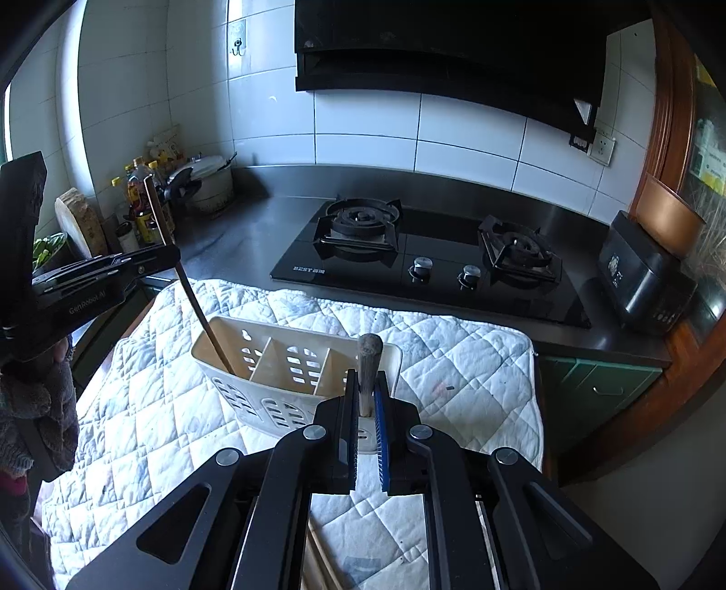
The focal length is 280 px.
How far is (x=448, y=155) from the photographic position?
746 millimetres

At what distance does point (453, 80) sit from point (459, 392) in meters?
0.756

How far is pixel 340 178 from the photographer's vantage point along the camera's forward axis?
84.9 cm

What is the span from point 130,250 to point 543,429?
3.626ft

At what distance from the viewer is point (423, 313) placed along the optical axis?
518mm

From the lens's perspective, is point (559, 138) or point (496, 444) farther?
point (559, 138)

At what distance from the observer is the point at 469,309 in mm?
527

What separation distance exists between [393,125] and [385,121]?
2.7 centimetres

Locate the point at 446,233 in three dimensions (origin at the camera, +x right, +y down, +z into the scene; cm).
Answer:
(24.0, -21.4, 74.5)

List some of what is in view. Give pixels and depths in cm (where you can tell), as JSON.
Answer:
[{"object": "black gas hob", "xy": [427, 259], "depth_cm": 58.9}, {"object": "white quilted cloth", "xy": [454, 377], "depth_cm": 38.4}, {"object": "white slotted utensil holder", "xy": [272, 368], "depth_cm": 28.1}, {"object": "chopstick", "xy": [198, 310]}, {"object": "black appliance", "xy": [645, 272]}]

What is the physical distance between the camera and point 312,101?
700mm

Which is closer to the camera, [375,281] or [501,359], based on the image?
[501,359]

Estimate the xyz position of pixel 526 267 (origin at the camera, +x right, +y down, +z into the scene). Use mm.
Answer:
(414, -105, 612)

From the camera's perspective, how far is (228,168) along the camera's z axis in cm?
80.1

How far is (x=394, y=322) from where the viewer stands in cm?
46.4

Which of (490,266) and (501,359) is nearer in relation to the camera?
(501,359)

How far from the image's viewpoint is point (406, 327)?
45.3 centimetres

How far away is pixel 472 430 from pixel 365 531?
186 mm
